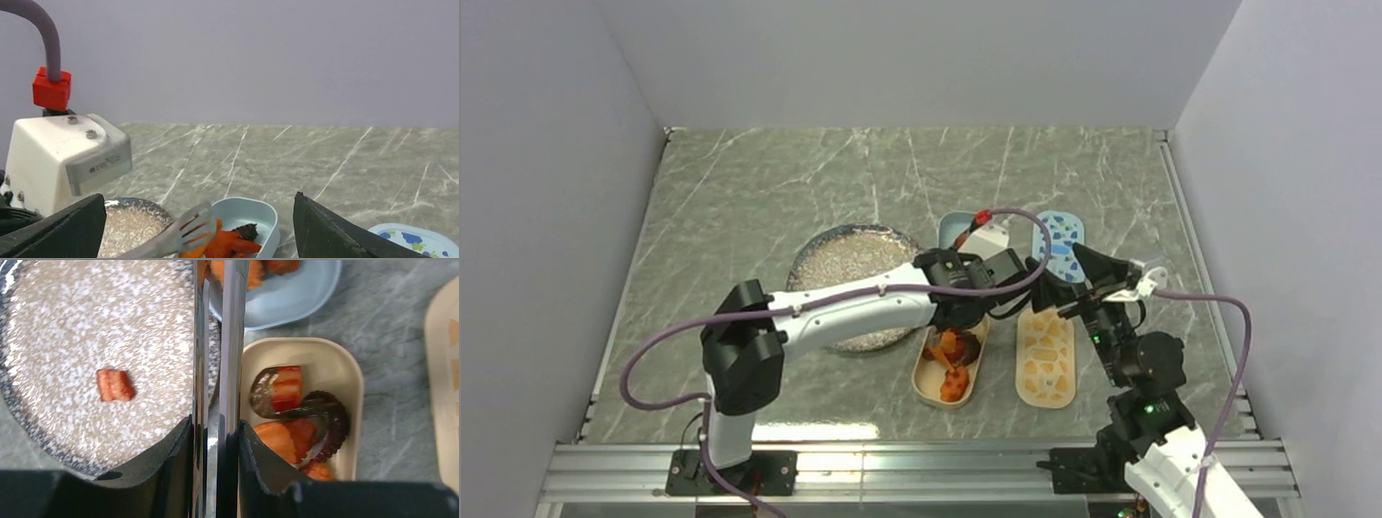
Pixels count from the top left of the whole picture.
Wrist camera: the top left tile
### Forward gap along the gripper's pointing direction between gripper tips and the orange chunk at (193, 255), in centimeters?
7.1 cm.

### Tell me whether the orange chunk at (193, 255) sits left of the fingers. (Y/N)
Y.

